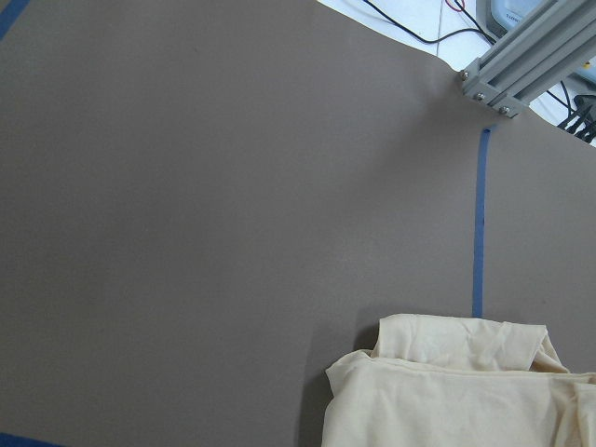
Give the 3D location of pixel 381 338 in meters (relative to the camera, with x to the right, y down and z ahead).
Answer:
(0.056, 0.076, 0.293)

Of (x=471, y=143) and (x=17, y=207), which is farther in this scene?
(x=471, y=143)

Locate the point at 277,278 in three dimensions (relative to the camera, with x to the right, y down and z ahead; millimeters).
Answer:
(-14, 36, 292)

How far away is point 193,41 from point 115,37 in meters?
0.06

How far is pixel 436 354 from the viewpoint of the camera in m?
0.31

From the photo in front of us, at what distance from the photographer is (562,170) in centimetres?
45.2

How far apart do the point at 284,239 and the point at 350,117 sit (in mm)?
131

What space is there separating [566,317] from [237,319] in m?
0.30

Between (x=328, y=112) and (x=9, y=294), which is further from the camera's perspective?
(x=328, y=112)

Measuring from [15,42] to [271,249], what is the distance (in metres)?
0.21

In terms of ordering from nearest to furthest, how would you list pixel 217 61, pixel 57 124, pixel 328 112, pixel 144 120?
pixel 57 124 → pixel 144 120 → pixel 217 61 → pixel 328 112

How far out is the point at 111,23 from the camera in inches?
12.31

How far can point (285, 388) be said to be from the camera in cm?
26.9

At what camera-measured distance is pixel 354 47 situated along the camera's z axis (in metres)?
0.40

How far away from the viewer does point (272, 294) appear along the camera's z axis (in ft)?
0.94

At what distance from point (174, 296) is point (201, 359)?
0.135 ft

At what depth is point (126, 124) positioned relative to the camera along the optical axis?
0.29 meters

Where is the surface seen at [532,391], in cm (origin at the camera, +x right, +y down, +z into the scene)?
(17.8, 12.6, 32.9)

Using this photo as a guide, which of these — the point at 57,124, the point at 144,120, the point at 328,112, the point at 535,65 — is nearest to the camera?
the point at 57,124

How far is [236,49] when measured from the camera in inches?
13.65

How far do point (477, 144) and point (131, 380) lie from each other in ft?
1.17

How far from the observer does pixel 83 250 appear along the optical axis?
0.829 feet
